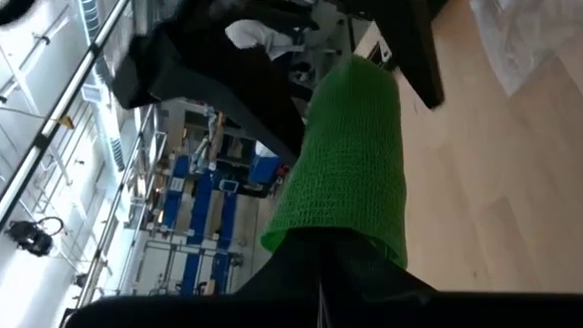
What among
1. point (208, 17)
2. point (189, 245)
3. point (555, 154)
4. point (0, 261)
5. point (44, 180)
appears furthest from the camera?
point (189, 245)

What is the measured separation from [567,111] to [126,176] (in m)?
5.762

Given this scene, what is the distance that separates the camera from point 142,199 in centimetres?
521.3

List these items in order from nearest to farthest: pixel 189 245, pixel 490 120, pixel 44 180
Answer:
pixel 490 120 → pixel 44 180 → pixel 189 245

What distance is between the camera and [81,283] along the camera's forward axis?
4.658 m

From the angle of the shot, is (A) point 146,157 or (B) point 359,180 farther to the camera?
(A) point 146,157

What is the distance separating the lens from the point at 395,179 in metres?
0.104

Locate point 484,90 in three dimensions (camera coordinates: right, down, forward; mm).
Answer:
(210, -80, 351)

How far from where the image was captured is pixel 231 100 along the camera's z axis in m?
0.139

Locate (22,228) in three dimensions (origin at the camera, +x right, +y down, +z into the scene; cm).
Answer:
(-292.2, 69.8, 343.1)

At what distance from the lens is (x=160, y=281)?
4.900m

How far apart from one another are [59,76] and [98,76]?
0.481 metres

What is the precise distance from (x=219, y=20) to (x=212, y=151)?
12.258ft

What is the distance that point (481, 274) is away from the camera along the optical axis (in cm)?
30.6

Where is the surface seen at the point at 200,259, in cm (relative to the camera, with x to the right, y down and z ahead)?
(-142.2, 150.1, 498.0)

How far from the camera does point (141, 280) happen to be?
15.933ft

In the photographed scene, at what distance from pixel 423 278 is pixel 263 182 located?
329.4 centimetres

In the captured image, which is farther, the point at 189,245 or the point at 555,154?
the point at 189,245

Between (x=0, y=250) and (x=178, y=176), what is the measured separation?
237.2 centimetres

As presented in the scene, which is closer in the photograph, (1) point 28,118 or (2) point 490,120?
(2) point 490,120

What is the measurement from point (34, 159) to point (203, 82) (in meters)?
3.636

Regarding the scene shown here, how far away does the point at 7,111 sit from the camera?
3.302m

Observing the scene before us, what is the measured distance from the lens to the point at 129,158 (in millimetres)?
5209
